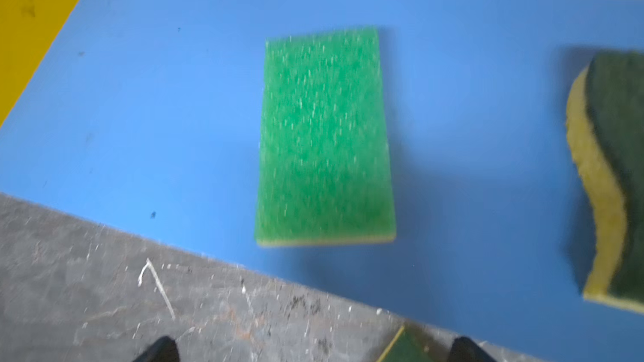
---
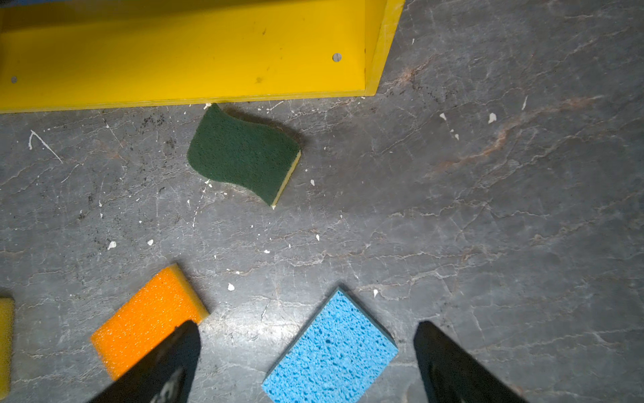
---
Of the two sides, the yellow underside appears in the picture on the left.
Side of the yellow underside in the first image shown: right.
